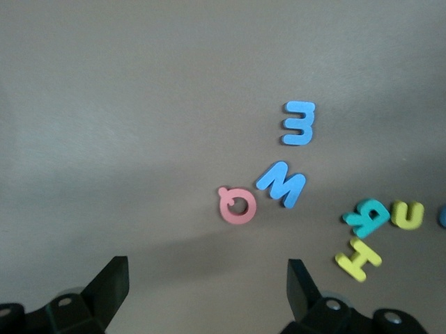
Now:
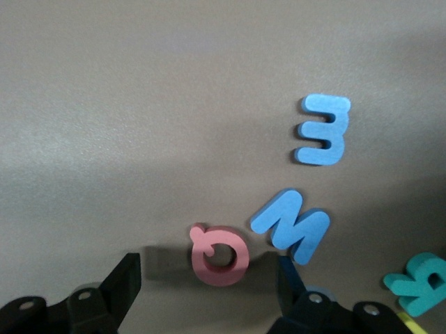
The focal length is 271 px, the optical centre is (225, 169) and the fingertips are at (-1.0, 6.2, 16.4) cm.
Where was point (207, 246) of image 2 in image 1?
[229, 199]
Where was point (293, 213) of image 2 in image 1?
[282, 176]
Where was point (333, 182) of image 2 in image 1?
[307, 155]
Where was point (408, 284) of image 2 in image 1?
[356, 218]
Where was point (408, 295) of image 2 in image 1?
[356, 225]
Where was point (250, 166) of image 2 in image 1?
[254, 148]
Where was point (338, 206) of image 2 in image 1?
[311, 170]
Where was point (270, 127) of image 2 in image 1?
[265, 123]
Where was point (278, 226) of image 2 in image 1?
[273, 184]
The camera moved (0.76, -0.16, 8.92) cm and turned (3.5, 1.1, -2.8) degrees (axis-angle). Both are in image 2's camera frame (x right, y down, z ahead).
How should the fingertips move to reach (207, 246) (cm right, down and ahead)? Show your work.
Match in image 1: (229, 199)
Lens distortion: small
Without the rotation = (229, 199) rotated by (-3.5, -1.1, 2.8) degrees = (222, 216)
Parallax in y = 216 - 246 = -30 px
Pixels from centre = 216 - 169 = 47 px
Depth = (focal length * move down - pixels from centre * move ahead) / parallax = (271 * (-0.16) - 47 * 8.92) / (-30) = (-43.36 - 419.24) / (-30) = -462.6 / (-30) = 15.4 cm
Right of the camera = (x - centre x) * depth / focal length = (207 - 225) * 15.4 / 271 = -1.0 cm
Down from the camera = (y - centre y) * depth / focal length = (246 - 169) * 15.4 / 271 = 4.4 cm
From the fingertips = (right, down, depth) - fingertips = (-1.0, 4.4, 15.4) - (-1.0, 6.2, 16.4) = (0.0, -1.8, -1.0) cm
Between the fingers? no
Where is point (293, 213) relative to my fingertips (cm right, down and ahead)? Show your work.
Match in image 1: (282, 176)
Lens distortion: small
Without the rotation = (282, 176) rotated by (-3.5, -1.1, 2.8) degrees = (276, 195)
Parallax in y = 195 - 213 = -18 px
Pixels from centre = 195 - 169 = 26 px
Depth = (focal length * move down - pixels from centre * move ahead) / parallax = (271 * (-0.16) - 26 * 8.92) / (-18) = (-43.36 - 231.92) / (-18) = -275.28 / (-18) = 15.3 cm
Right of the camera = (x - centre x) * depth / focal length = (293 - 225) * 15.3 / 271 = 3.8 cm
Down from the camera = (y - centre y) * depth / focal length = (213 - 169) * 15.3 / 271 = 2.5 cm
From the fingertips = (right, down, depth) - fingertips = (3.8, 2.5, 15.3) - (-1.0, 6.2, 16.4) = (4.8, -3.7, -1.1) cm
Between the fingers? no
